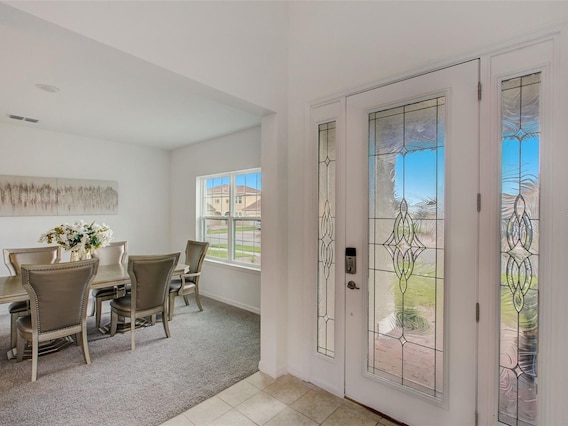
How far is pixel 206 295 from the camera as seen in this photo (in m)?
5.04

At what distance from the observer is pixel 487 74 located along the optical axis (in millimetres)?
1652

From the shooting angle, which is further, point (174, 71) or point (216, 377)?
point (216, 377)

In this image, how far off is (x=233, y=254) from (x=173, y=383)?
2.46 metres

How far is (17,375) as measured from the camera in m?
2.52

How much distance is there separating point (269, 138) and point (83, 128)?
3.49 meters

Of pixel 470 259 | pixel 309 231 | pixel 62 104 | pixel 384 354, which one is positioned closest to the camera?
pixel 470 259

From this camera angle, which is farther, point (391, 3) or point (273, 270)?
point (273, 270)

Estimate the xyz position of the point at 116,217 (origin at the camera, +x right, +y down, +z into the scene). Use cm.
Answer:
(-306, 8, 513)

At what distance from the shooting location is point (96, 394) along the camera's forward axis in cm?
227

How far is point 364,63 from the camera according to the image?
212cm

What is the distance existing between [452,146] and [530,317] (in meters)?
1.03

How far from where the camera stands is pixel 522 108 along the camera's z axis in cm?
157

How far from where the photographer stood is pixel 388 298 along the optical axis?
6.63 ft

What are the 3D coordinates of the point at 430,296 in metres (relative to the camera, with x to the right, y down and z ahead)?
(0.95, 0.54, 1.86)

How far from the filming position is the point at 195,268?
14.0 feet

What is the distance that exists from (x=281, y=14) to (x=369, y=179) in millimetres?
1753

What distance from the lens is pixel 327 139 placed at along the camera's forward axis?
7.79 ft

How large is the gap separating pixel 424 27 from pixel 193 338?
3620 mm

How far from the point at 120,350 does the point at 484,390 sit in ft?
10.6

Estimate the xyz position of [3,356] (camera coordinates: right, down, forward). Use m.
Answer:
(-2.85, 1.46, 2.85)

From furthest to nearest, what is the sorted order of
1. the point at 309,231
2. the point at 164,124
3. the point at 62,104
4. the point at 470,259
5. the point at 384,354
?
the point at 164,124, the point at 62,104, the point at 309,231, the point at 384,354, the point at 470,259

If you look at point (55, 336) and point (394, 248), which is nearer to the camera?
point (394, 248)
